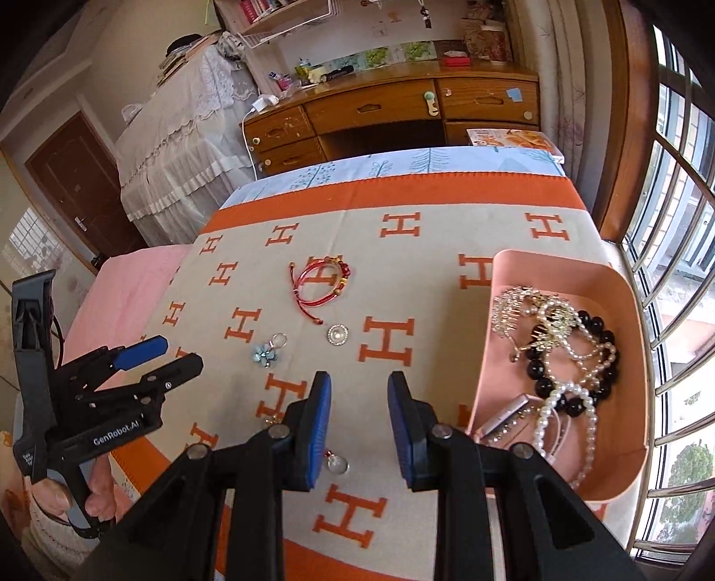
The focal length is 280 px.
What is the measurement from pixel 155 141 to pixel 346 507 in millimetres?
1910

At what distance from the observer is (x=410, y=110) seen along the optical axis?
0.74 metres

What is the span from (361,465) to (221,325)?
0.781ft

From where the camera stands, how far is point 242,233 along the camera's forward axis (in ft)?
1.38

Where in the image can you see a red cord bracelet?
(323, 279)

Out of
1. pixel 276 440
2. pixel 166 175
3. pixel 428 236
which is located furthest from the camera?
pixel 166 175

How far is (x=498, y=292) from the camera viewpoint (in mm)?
214

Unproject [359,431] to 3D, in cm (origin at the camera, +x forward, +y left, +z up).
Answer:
(19.7, -0.1, -9.5)

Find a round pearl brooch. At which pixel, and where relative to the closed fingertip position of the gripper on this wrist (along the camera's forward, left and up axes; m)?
[338,334], offset (0.123, 0.020, 0.012)

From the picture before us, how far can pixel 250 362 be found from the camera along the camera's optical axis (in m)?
0.27

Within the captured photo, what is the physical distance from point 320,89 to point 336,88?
0.13 meters

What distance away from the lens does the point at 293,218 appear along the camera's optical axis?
0.39 meters

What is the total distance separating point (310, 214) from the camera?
1.255ft

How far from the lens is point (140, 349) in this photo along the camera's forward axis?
0.19 meters

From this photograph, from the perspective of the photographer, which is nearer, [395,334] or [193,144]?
[395,334]

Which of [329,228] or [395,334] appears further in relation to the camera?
[329,228]

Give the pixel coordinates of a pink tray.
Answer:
(492,358)

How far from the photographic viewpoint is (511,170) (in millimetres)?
318

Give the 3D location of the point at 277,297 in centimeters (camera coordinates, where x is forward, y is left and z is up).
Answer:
(30.5, 9.3, 1.2)

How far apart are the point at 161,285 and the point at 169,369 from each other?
0.73 m

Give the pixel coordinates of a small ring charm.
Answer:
(335, 463)
